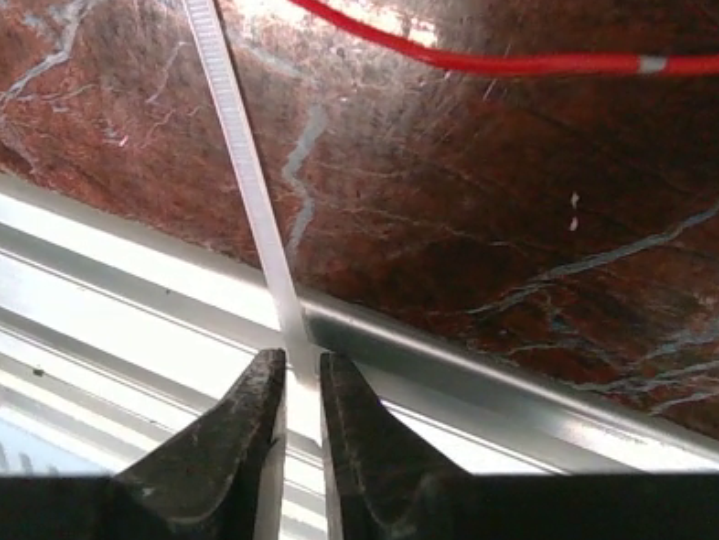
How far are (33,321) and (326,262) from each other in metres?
0.09

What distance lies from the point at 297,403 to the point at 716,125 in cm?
10.0

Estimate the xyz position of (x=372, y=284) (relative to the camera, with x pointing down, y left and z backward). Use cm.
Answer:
(0.3, -0.2, -13.5)

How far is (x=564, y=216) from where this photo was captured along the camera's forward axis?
0.374ft

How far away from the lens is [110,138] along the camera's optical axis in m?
0.14

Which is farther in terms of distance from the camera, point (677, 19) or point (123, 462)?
point (123, 462)

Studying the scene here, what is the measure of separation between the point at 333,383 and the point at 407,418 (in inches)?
1.38

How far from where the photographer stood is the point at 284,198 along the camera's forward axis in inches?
5.15

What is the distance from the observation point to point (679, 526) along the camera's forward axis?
33 millimetres

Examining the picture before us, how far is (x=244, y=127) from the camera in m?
0.12

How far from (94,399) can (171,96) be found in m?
0.10

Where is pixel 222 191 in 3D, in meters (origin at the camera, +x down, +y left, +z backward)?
(-0.015, 0.026, -0.135)

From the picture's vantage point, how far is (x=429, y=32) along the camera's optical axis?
4.14 inches

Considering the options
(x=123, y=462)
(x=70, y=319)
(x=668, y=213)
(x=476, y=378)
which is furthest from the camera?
(x=123, y=462)

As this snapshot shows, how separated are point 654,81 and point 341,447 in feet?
0.21

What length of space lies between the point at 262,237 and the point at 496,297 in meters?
0.04

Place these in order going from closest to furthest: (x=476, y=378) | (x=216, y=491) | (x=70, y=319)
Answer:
(x=216, y=491), (x=476, y=378), (x=70, y=319)

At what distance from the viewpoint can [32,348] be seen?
0.18 m

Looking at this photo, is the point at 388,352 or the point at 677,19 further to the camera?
the point at 388,352

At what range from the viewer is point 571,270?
0.390 feet

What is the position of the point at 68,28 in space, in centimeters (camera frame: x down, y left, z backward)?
(-4.4, 5.3, -12.6)

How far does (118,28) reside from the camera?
12.3 cm

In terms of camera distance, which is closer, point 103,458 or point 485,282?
point 485,282
